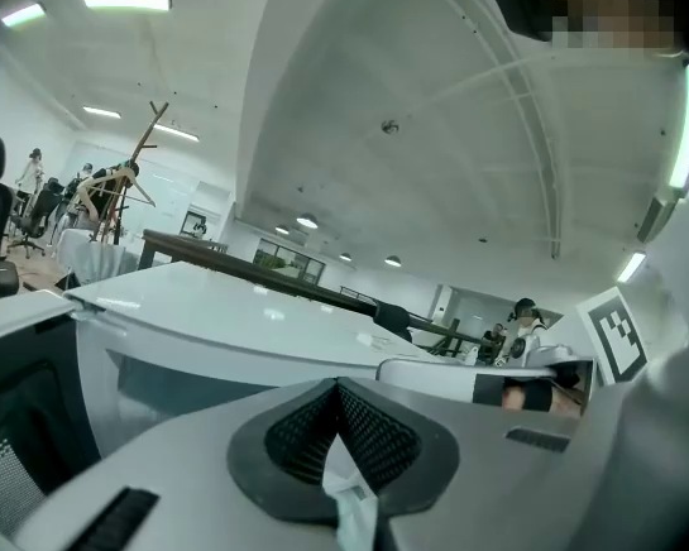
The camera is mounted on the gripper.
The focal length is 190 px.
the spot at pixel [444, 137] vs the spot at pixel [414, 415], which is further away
the spot at pixel [444, 137]
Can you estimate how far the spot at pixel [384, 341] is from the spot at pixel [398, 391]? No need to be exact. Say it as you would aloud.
twenty centimetres
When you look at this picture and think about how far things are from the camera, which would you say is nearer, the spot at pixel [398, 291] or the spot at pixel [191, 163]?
the spot at pixel [191, 163]
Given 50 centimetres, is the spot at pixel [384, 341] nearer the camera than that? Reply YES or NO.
YES
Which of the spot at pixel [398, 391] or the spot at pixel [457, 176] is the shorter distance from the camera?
the spot at pixel [398, 391]
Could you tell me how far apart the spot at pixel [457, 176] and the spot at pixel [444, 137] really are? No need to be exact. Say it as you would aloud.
seventy-seven centimetres
